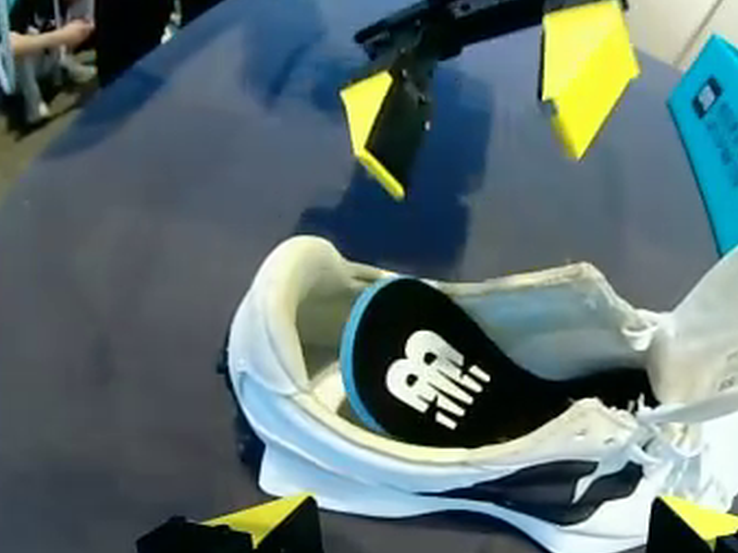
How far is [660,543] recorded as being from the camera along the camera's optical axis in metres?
0.085

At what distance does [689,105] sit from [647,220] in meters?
0.275

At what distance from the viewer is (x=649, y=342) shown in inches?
6.23

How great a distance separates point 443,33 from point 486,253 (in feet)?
0.551

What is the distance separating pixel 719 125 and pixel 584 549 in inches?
19.24

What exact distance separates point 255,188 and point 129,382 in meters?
0.157

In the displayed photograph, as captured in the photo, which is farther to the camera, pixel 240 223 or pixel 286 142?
pixel 286 142

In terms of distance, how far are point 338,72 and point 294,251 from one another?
1.146ft

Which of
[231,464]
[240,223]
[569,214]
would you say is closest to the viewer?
[231,464]

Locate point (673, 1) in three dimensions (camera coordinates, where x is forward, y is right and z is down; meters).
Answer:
(1.395, 1.182, -1.264)

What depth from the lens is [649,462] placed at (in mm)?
153

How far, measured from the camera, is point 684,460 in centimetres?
15.6

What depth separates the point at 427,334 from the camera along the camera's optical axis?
0.165m

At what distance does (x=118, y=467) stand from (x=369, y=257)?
0.194 m

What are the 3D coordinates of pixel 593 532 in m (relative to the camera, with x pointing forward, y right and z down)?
(0.170, 0.100, 0.119)

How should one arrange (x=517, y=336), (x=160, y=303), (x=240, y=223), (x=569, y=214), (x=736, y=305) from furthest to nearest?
(x=569, y=214) → (x=240, y=223) → (x=160, y=303) → (x=517, y=336) → (x=736, y=305)

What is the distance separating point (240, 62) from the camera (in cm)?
42.7

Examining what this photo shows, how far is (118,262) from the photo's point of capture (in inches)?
10.69

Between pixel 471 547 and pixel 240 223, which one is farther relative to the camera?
pixel 240 223

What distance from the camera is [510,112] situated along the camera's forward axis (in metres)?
0.427

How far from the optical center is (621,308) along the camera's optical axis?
0.157 m

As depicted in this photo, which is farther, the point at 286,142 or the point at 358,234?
the point at 286,142

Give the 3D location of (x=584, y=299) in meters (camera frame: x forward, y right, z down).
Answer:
(0.159, 0.081, 0.008)
